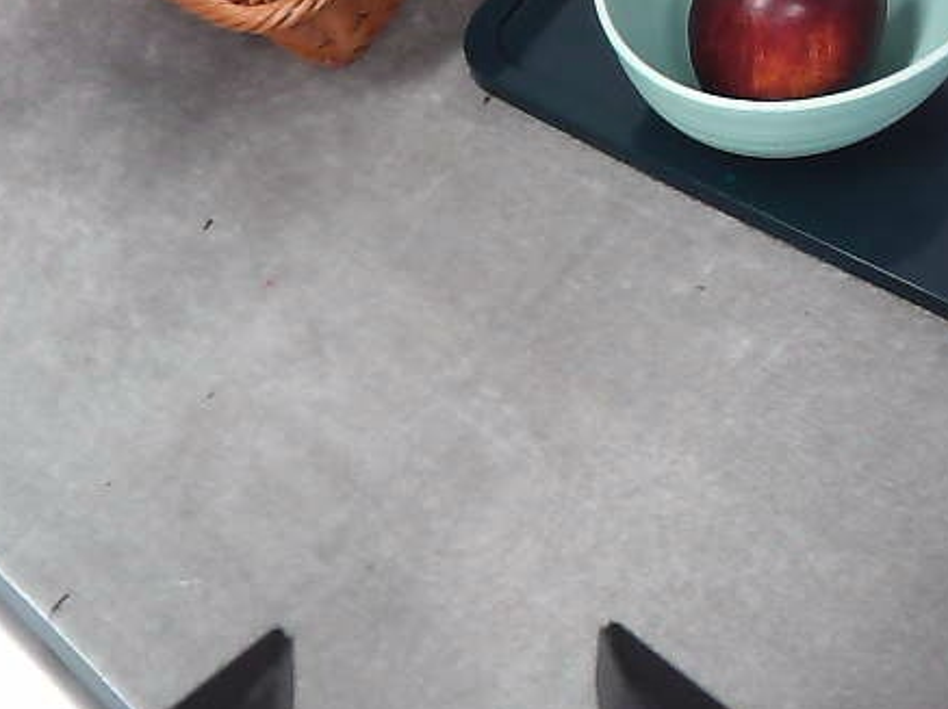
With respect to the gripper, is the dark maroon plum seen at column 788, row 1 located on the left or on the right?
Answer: right
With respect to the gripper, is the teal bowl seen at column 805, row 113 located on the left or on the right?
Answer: right
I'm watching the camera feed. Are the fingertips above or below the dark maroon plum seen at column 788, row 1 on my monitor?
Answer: below
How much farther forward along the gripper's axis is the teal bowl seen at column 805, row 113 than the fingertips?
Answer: 7.4in
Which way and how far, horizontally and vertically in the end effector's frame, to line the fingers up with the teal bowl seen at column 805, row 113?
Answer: right 4.1in and up 2.1in
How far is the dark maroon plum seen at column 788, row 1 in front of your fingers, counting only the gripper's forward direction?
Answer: 8.3in
